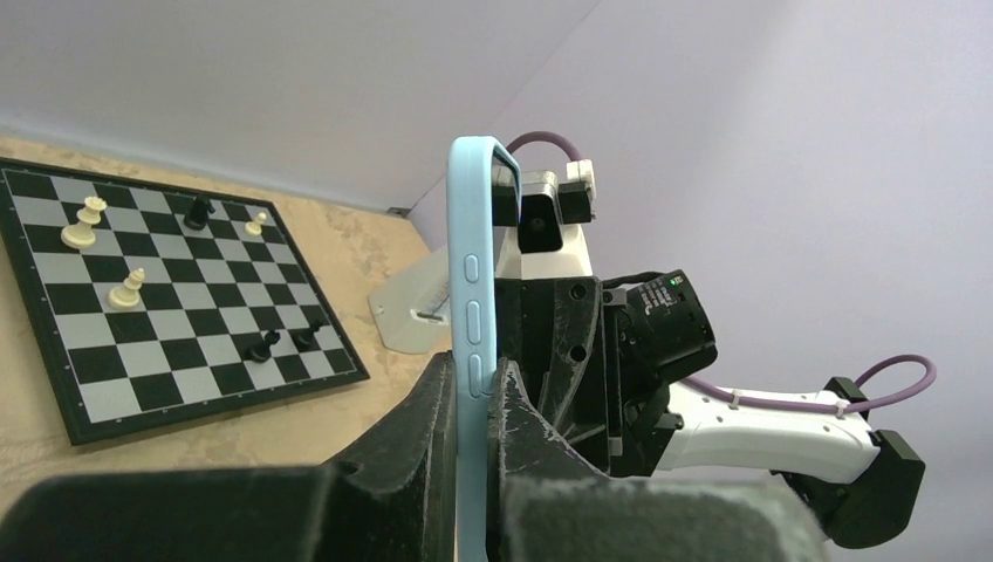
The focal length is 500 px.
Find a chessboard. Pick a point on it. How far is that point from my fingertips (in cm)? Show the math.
Where the fingertips would meet: at (477, 368), depth ≈ 14.8 cm
Chessboard: at (153, 365), depth ≈ 45.7 cm
Ahead = object depth − fingertip depth = 45.7 − 14.8 = 30.9 cm
Right of the fingertips ≈ -31.4 cm
Down from the fingertips ≈ 5.0 cm
Distance = √(ahead² + right² + down²) = √(30.9² + (-31.4)² + 5.0²) = 44.3 cm
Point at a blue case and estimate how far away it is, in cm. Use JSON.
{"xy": [473, 152], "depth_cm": 12.5}
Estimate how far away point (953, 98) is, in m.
0.676
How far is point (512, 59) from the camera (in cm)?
91.7
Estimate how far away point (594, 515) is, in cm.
3.2
